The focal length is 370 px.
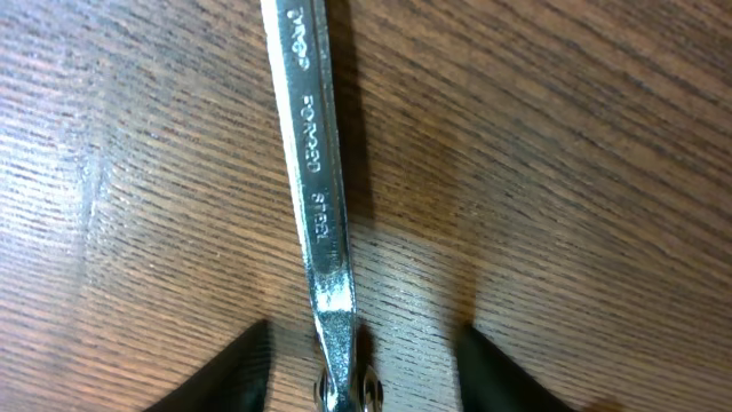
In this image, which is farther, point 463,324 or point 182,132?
point 463,324

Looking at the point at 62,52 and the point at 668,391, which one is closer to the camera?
the point at 62,52

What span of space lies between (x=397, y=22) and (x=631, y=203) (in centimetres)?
6.3

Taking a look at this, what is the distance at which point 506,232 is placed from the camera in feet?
0.27

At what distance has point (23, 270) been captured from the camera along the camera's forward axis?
0.290 feet

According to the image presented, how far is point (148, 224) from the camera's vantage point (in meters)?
0.08

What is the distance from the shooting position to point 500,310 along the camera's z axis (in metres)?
0.09

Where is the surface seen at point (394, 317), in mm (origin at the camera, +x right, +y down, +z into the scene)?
(8, 28, 93)

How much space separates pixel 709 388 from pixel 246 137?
0.14 metres

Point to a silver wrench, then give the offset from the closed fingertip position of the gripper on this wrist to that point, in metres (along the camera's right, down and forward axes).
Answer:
[309,136], offset (-0.009, -0.047, -0.030)

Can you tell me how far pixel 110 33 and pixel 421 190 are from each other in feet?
0.21

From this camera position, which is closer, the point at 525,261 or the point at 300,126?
the point at 300,126

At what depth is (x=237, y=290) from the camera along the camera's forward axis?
90 mm

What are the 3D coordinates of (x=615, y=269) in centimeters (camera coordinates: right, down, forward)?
(6.0, 1.5, 8.7)

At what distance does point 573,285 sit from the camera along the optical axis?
0.09 metres

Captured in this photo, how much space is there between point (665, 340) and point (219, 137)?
4.76 inches

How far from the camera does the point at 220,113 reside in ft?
0.24

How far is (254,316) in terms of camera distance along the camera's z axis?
94 mm
